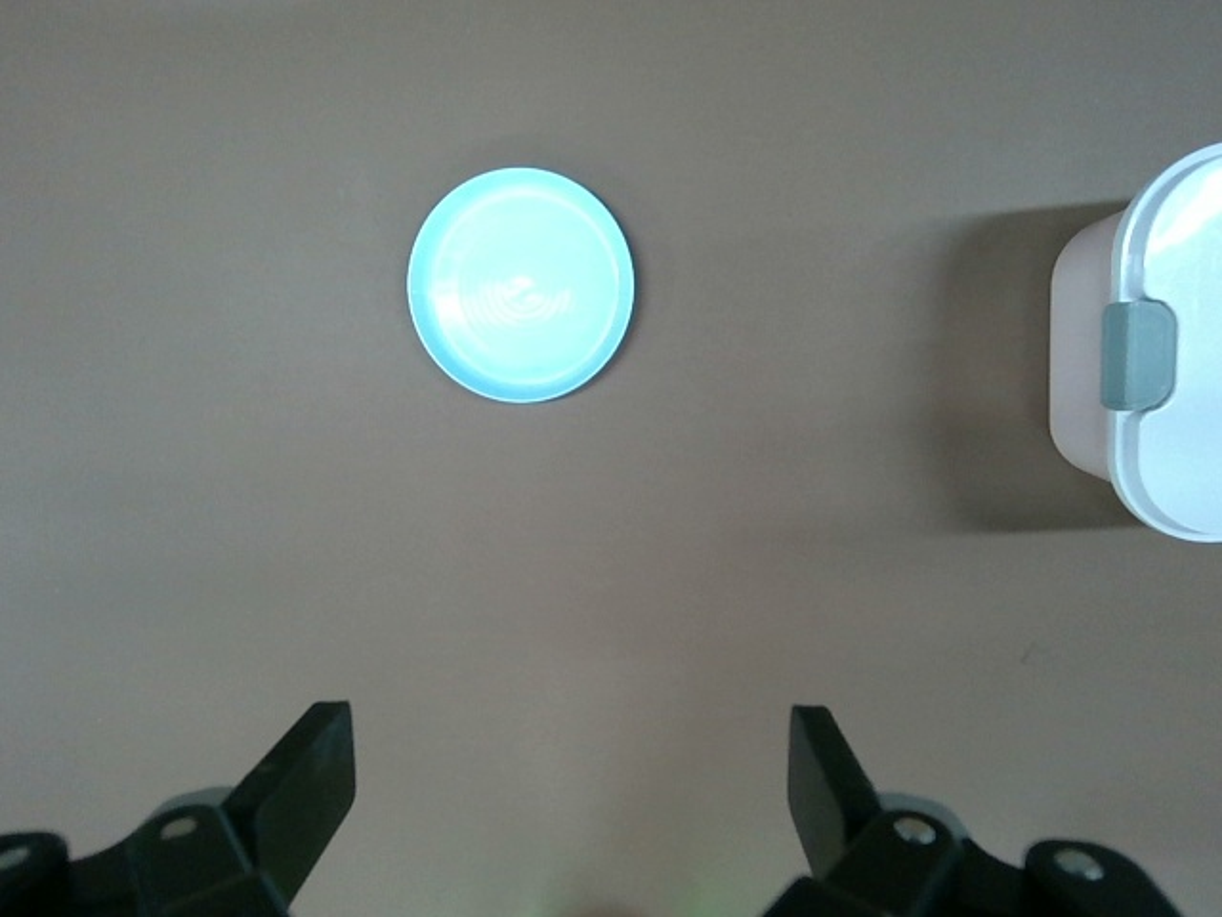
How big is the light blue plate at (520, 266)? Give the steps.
Real size ≈ 18.4 cm
Edge pixels: (520, 169), (520, 402)
Apparent size = 402 - 169 = 233 px
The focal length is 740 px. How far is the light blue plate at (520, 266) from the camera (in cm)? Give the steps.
Depth = focal length × real size / apparent size = 740 × 18.4 / 233 = 58.4 cm
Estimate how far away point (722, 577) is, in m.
0.639
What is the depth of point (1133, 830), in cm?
65.0
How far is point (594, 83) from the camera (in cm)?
58.2
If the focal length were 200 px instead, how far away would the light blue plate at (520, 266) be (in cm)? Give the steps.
Depth = focal length × real size / apparent size = 200 × 18.4 / 233 = 15.8 cm
